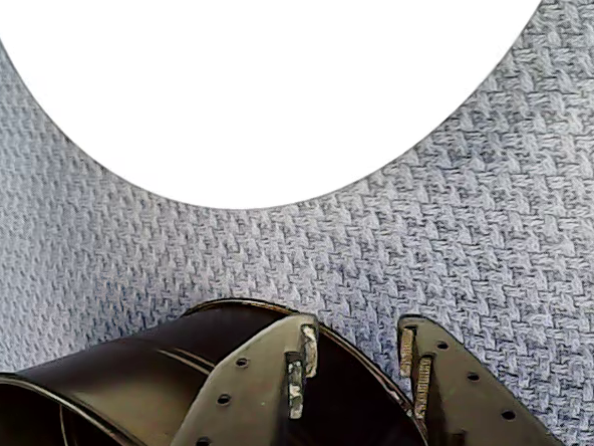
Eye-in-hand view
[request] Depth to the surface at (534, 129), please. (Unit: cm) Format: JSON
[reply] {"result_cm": 14.8}
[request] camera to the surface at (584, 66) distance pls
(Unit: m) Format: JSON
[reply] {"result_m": 0.133}
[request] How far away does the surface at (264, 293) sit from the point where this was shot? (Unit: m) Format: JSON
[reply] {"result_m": 0.215}
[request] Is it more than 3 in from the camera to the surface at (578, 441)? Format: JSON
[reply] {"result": true}
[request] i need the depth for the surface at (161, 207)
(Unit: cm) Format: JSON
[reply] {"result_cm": 22.6}
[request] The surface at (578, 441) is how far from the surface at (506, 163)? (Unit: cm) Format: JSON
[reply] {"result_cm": 10.7}
